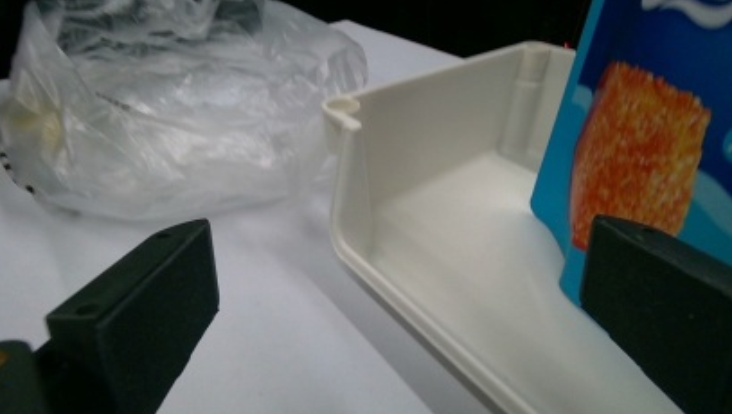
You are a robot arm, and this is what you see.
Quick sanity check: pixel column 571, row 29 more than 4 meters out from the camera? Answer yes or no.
no
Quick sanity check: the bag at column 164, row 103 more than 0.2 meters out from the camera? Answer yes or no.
yes
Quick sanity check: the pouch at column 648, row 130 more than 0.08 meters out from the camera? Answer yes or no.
yes
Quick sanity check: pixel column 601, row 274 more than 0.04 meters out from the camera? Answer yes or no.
yes
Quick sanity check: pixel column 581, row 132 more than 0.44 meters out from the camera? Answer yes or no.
no
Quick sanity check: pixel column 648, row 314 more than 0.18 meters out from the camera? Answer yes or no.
no
